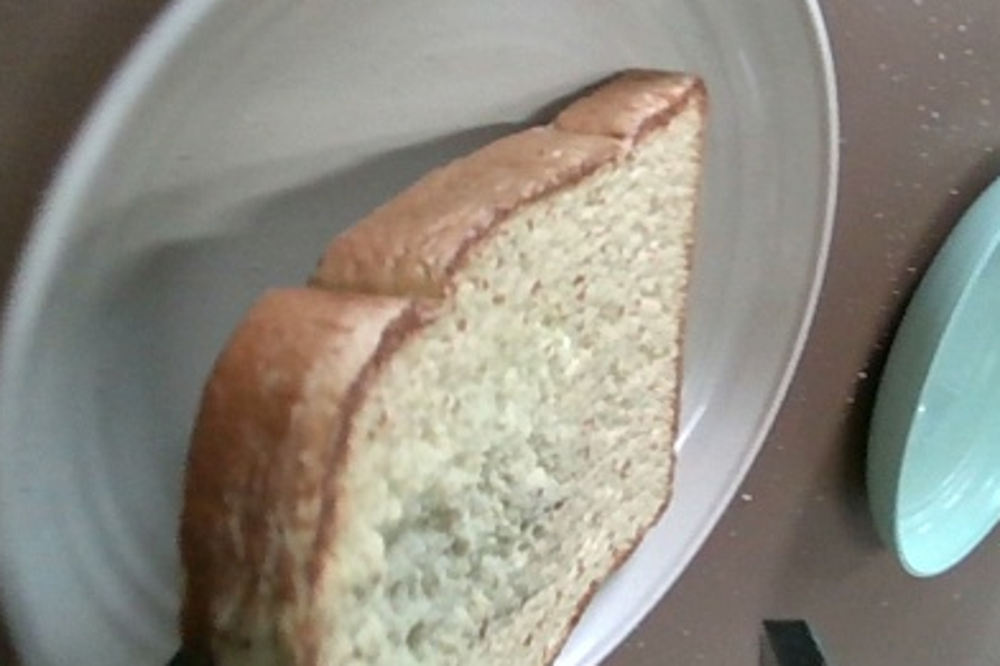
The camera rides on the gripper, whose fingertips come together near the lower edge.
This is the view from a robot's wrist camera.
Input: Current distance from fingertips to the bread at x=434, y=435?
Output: Approx. 0.048 metres
